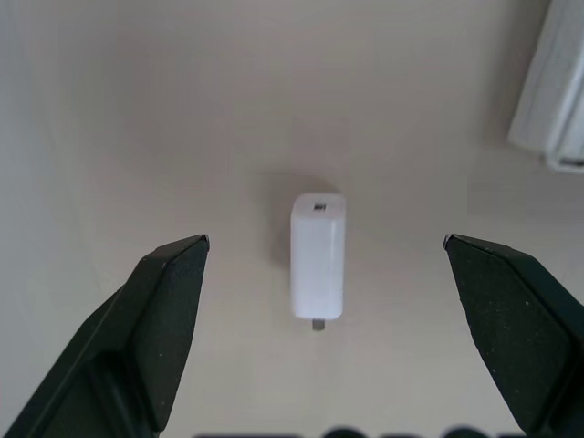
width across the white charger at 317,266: 2.3 centimeters
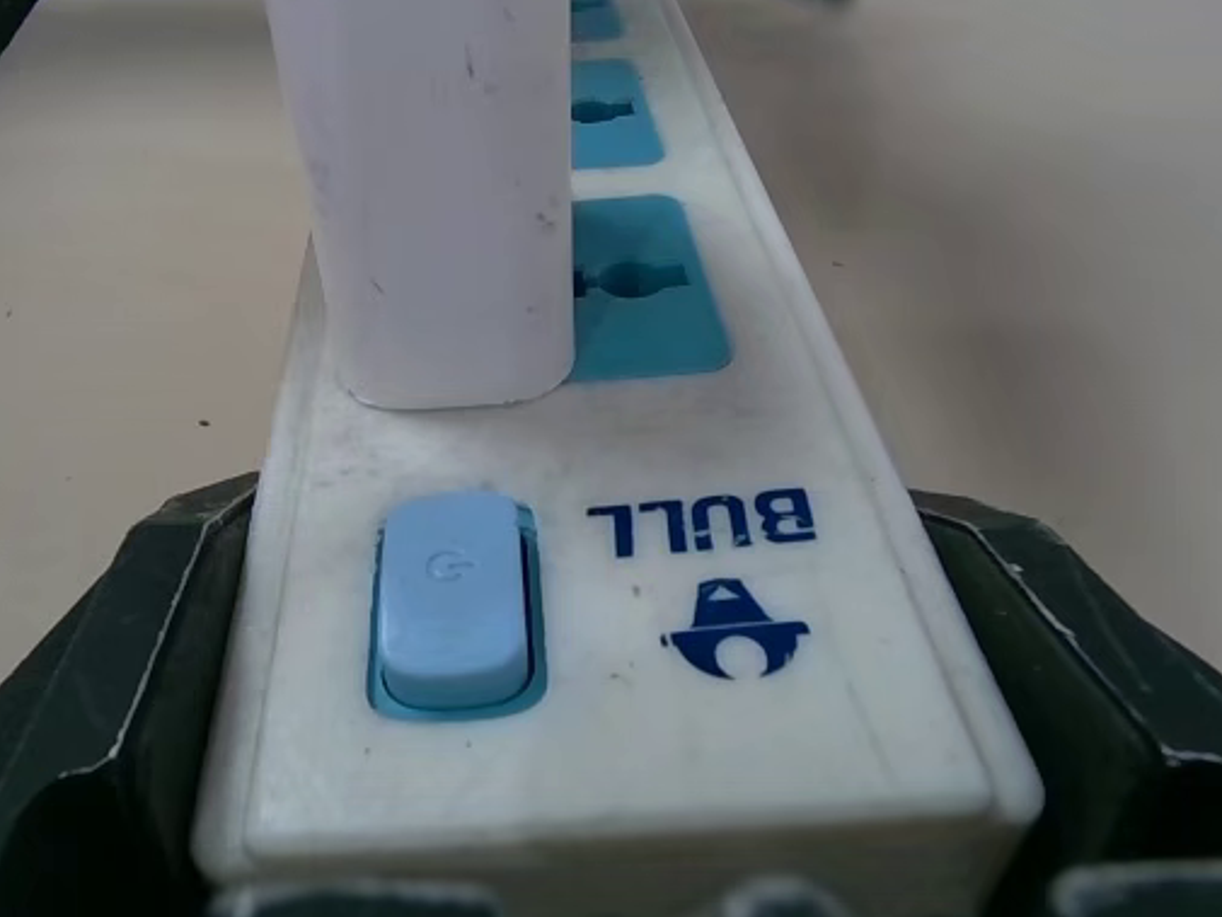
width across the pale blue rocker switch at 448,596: 1.0 centimeters
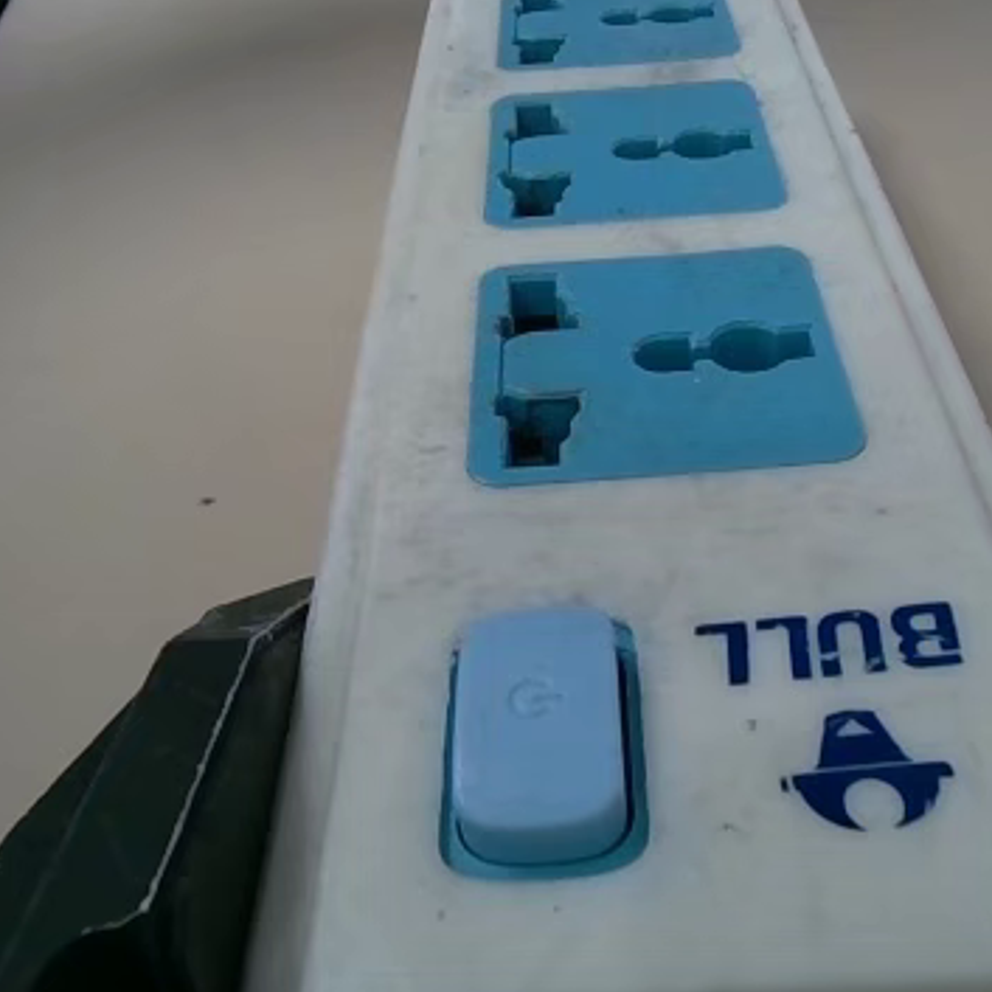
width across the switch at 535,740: 1.0 centimeters
